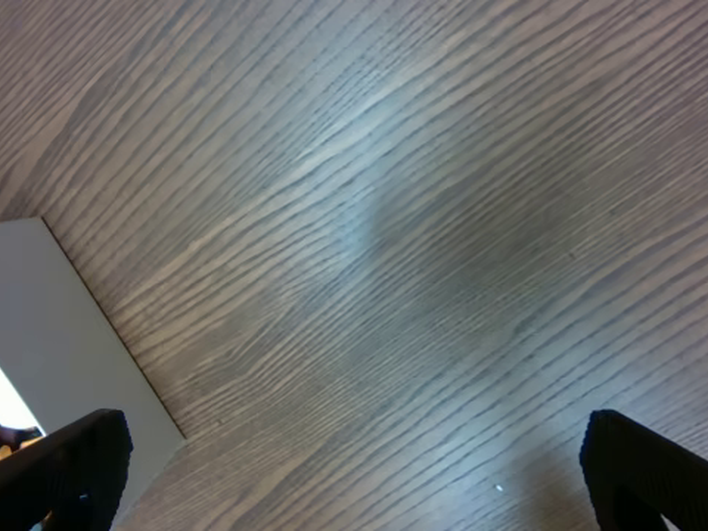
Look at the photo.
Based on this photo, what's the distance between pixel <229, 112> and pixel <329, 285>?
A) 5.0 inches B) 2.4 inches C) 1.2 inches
A) 5.0 inches
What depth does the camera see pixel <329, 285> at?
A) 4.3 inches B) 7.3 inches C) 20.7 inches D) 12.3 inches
D) 12.3 inches
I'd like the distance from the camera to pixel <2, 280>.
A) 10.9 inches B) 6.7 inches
A) 10.9 inches
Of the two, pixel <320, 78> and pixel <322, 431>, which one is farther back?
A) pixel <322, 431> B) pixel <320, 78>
A) pixel <322, 431>
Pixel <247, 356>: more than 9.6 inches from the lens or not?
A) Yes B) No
A) Yes
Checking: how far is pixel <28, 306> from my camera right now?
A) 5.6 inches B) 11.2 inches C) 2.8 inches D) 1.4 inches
B) 11.2 inches
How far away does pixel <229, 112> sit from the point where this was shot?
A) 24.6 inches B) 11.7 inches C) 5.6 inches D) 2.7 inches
B) 11.7 inches
